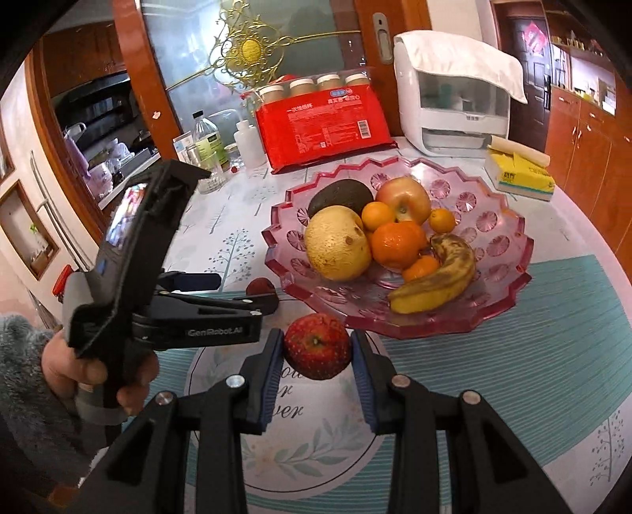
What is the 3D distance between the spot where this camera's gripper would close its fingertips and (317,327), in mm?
25

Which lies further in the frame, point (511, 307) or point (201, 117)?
point (201, 117)

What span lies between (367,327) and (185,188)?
13.5 cm

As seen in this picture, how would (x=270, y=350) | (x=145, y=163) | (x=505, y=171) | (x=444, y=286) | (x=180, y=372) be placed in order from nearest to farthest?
1. (x=270, y=350)
2. (x=444, y=286)
3. (x=180, y=372)
4. (x=505, y=171)
5. (x=145, y=163)

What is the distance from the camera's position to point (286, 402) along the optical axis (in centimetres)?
18.4

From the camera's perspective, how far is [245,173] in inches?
21.83

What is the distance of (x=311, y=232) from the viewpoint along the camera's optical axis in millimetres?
207

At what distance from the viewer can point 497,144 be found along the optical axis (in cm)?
30.6

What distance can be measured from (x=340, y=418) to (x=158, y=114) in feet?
2.930

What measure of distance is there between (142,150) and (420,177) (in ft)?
6.246

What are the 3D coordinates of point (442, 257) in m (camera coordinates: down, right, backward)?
(-0.014, 0.124, -0.214)

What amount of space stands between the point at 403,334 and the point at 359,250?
0.085 m

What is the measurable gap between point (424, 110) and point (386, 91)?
0.664ft

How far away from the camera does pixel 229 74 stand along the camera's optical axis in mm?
482

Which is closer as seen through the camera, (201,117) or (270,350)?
(270,350)

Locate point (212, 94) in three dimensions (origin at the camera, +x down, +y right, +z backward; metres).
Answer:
(-0.534, -0.314, -0.530)

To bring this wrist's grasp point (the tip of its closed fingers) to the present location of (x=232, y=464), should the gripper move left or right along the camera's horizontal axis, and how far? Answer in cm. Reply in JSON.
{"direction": "left", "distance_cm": 2.2}

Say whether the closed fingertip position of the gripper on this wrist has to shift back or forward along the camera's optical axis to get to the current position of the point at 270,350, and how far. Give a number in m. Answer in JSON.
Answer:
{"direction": "back", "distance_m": 0.032}

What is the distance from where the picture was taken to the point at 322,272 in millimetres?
212

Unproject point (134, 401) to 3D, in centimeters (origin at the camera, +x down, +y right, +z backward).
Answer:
(9.1, -12.9, -11.6)

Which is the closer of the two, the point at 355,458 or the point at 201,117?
the point at 355,458

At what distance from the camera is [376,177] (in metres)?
0.314

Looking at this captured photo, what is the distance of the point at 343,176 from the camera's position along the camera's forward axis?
1.025 feet

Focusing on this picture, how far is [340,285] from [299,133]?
14.86 inches

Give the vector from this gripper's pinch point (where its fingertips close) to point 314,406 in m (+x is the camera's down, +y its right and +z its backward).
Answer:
(0.074, -0.003, -0.049)

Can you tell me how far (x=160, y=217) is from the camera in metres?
0.105

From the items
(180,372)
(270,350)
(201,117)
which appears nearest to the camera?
(270,350)
